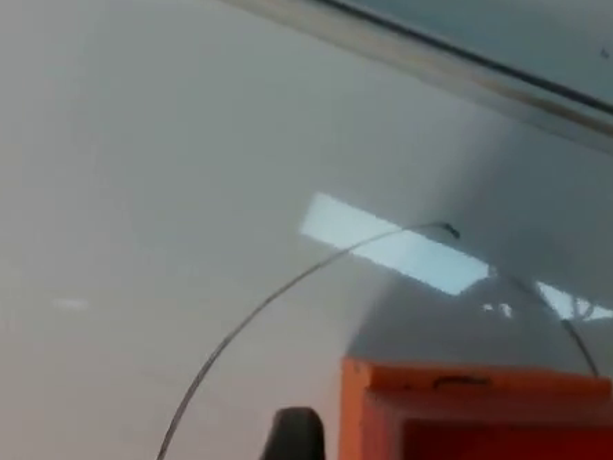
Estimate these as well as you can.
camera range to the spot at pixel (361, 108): 9 inches.
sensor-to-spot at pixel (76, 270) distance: 9 inches.
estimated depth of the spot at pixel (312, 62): 9 inches.
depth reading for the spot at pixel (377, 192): 9 inches.
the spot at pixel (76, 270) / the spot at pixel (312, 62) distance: 3 inches.
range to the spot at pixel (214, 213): 9 inches.
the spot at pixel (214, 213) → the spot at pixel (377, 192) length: 2 inches.
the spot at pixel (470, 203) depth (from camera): 9 inches.
